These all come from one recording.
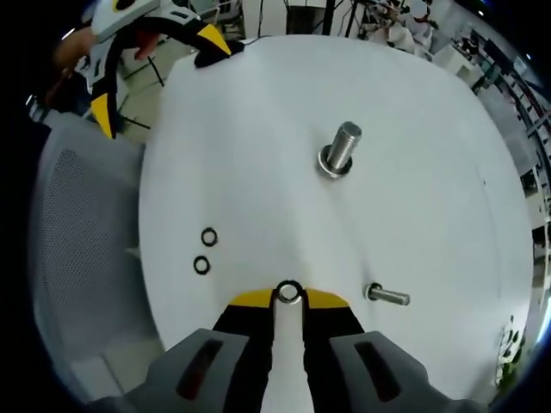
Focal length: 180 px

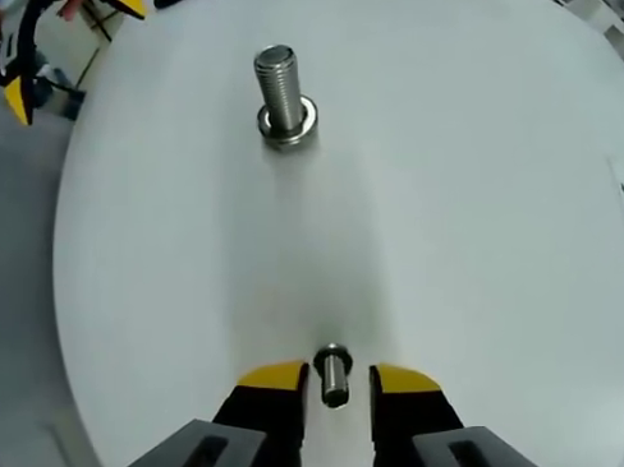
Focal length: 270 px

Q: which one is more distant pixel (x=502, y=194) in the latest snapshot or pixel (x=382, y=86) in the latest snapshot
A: Pixel (x=382, y=86) in the latest snapshot.
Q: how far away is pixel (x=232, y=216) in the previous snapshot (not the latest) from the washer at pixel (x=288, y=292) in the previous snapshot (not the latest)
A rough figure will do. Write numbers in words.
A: Nine centimetres.
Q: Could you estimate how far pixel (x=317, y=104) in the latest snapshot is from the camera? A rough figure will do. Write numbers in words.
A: Seventeen centimetres.
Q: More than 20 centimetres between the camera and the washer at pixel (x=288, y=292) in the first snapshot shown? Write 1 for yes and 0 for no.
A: 0
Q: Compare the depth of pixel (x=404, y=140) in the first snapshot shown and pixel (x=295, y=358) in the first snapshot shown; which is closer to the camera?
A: Pixel (x=295, y=358) in the first snapshot shown.
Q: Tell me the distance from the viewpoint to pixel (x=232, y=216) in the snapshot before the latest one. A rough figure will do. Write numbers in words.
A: Seventeen centimetres.
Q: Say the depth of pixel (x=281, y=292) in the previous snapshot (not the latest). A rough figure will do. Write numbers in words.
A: Twelve centimetres.
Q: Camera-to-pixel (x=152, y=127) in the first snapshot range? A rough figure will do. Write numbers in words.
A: Twenty-one centimetres.
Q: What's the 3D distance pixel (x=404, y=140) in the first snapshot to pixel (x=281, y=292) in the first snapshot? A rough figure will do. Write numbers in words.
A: Twenty-five centimetres.
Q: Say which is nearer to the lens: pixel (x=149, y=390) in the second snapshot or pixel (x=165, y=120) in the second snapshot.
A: Pixel (x=149, y=390) in the second snapshot.
